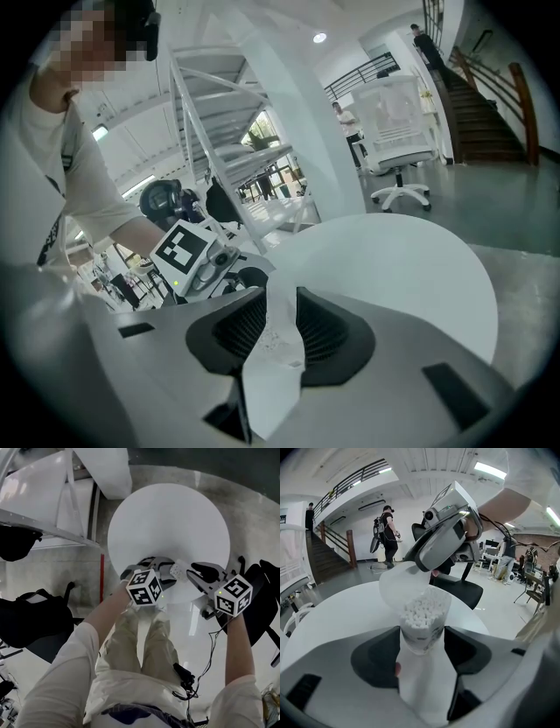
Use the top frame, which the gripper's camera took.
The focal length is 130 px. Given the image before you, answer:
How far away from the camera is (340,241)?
0.324m

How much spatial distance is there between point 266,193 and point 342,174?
288.2cm

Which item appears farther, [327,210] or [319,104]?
[327,210]

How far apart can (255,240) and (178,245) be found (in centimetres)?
58.9

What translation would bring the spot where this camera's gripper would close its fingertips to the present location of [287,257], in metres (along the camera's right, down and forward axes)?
(0.030, 0.051, 0.288)

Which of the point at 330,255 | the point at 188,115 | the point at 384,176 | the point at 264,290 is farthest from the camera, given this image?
the point at 384,176

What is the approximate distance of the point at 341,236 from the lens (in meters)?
0.338

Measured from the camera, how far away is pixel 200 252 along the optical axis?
0.159m

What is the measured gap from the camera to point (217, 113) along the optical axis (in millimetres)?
679

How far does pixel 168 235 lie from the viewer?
0.155 meters

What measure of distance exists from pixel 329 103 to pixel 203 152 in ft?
3.908

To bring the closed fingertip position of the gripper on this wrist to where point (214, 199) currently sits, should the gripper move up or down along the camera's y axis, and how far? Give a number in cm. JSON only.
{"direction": "up", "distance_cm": 17.1}

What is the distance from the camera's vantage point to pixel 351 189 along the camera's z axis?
698 millimetres

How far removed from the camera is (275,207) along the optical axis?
3.885ft

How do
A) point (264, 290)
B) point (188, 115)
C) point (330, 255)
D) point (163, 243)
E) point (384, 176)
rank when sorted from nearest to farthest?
point (264, 290) < point (163, 243) < point (330, 255) < point (188, 115) < point (384, 176)

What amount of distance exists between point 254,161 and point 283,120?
0.964 feet

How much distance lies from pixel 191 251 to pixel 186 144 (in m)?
1.948

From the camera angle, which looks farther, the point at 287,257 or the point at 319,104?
the point at 319,104

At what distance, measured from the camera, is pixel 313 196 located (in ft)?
2.713

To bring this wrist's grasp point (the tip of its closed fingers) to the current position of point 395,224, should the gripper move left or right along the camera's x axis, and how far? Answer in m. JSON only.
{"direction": "right", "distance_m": 0.285}

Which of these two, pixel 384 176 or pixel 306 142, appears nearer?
pixel 306 142

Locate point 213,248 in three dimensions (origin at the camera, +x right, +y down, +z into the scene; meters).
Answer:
(-0.093, 0.035, 0.170)

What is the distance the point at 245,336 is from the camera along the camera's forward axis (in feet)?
0.241

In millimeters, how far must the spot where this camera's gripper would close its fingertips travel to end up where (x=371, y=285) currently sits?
198

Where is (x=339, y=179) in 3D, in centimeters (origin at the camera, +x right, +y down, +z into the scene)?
(31.0, -22.5, 64.0)

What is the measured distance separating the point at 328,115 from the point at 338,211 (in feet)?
1.785

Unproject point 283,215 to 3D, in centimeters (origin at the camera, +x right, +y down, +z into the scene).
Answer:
(1.7, -4.9, 91.7)
